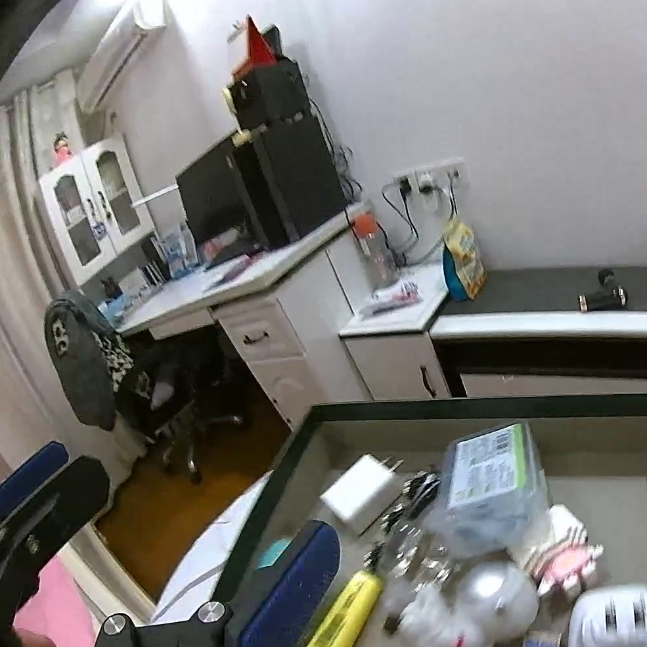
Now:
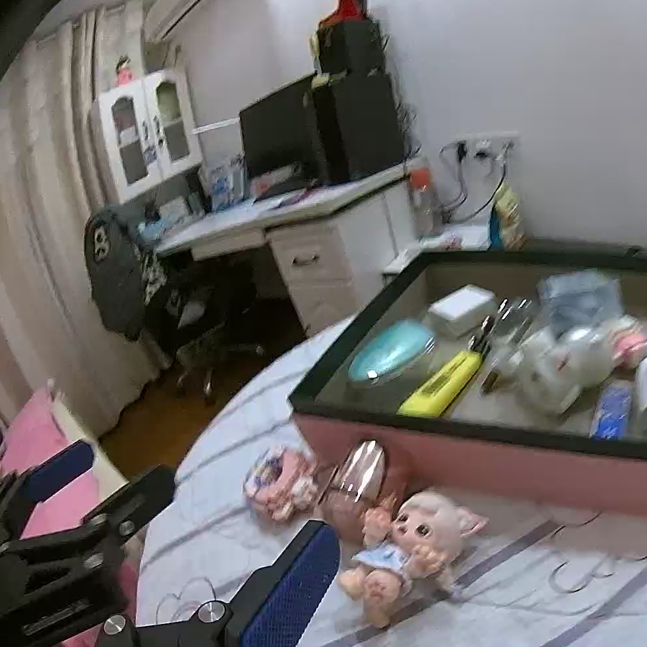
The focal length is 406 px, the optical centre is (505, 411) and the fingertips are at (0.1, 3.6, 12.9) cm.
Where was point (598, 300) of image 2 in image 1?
[515, 506]
